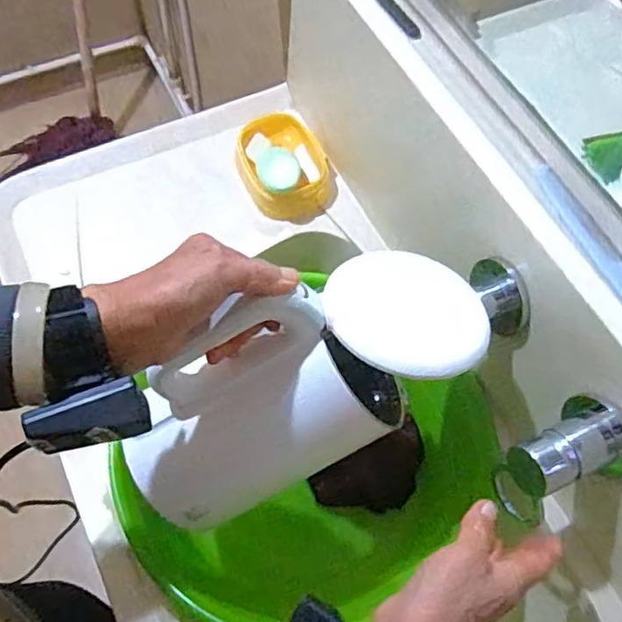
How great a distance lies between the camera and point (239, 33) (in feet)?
5.591

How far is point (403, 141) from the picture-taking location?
29.38 inches

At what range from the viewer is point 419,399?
665 millimetres

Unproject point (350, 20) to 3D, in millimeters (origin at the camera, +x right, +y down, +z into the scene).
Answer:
(42, -308, 701)

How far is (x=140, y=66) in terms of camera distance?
192.1cm

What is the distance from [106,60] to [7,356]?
5.904ft

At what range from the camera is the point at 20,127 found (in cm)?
182.4

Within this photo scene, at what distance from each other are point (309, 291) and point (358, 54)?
391 millimetres

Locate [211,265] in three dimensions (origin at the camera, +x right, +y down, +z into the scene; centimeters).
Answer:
(-6.4, -2.5, 38.8)

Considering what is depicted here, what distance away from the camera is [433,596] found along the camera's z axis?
0.352 metres

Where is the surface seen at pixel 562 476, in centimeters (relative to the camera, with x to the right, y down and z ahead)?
(18.9, 12.9, 44.0)

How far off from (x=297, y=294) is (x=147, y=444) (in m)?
0.194

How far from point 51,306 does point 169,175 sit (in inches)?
17.34

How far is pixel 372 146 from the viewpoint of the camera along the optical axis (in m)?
0.769

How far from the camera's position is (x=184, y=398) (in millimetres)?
484

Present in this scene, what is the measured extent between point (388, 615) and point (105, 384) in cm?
22.7

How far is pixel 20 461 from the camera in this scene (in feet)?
3.842
